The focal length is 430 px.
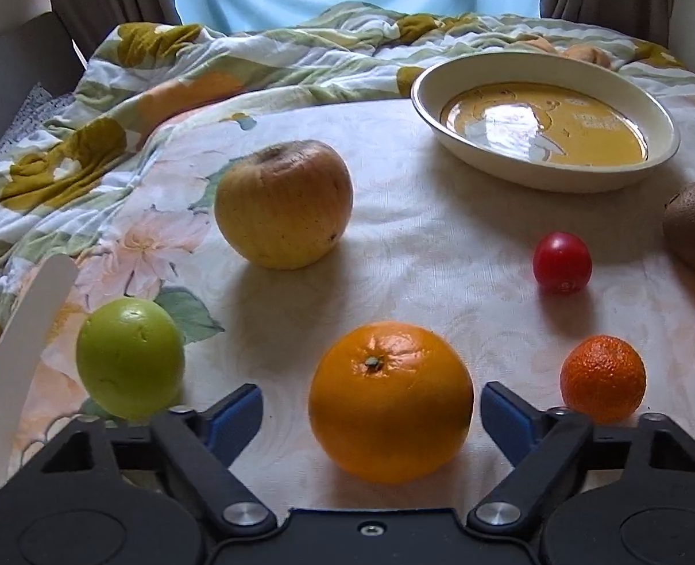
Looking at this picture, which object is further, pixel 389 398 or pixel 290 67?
pixel 290 67

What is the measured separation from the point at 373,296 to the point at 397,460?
0.322ft

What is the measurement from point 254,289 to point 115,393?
0.095 m

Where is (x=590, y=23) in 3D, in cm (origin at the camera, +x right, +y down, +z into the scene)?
(79.5, -88.0, 107.2)

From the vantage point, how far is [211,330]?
0.215 metres

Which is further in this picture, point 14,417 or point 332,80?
point 332,80

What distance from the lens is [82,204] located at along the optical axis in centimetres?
71.8

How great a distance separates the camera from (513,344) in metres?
0.180

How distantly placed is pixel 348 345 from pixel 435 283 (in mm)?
84

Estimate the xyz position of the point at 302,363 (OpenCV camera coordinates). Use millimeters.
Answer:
(-20, 37, 193)

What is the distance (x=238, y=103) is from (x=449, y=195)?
2.032 feet

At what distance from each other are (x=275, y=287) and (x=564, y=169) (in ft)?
0.550

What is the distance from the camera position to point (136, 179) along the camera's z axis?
0.737 metres

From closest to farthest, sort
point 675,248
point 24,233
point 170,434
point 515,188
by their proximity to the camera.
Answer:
point 170,434 → point 675,248 → point 515,188 → point 24,233

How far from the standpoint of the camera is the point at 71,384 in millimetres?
206

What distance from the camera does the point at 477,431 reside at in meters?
0.157

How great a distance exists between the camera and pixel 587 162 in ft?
0.815

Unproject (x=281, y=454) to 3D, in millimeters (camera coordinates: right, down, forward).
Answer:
(-28, 70, 165)

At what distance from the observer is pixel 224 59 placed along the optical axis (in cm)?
79.8

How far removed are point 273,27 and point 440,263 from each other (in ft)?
4.973

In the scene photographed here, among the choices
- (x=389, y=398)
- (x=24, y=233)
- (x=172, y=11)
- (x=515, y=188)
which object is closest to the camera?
(x=389, y=398)

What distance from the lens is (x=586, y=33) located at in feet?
3.004

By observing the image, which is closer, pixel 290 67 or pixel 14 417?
pixel 14 417
